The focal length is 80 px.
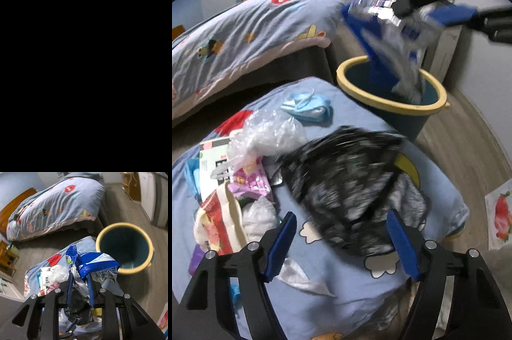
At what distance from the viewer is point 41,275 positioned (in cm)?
34.2

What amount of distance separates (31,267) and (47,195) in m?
0.837

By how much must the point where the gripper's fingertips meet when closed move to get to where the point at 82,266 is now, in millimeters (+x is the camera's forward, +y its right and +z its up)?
(2, 3, 21)

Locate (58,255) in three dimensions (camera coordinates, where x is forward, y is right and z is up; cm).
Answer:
(41.3, -13.4, 0.4)

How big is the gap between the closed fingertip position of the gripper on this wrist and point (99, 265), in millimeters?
41

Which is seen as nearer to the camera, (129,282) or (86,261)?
(86,261)

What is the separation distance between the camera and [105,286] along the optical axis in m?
0.264

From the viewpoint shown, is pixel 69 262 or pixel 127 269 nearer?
pixel 69 262

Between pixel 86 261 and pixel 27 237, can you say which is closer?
pixel 86 261

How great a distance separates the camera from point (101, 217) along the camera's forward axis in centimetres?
49.5

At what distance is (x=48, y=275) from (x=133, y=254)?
19.86 inches

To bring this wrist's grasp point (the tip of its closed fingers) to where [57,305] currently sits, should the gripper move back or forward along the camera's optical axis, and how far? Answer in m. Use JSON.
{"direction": "back", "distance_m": 0.071}

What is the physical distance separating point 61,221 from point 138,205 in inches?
43.56

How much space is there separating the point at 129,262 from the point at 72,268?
46.2cm

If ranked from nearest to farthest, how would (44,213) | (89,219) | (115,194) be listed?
(89,219) → (44,213) → (115,194)

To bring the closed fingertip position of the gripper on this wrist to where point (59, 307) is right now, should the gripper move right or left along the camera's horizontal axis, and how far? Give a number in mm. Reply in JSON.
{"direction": "left", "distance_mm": 17}

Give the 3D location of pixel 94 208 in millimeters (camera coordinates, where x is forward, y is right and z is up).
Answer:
(332, 56, 230)

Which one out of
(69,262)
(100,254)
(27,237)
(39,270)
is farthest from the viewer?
(27,237)

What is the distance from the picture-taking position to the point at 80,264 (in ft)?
0.444

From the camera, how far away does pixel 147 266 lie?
21.8 cm

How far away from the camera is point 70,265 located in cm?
13.1

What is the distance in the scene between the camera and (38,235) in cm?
79.4

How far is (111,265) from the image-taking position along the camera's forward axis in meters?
0.147

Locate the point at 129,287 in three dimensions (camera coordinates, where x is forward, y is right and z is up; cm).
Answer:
(41.8, 29.5, -20.0)

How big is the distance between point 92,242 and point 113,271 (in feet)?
0.822

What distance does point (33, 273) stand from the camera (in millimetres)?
414

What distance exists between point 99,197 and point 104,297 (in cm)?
42.3
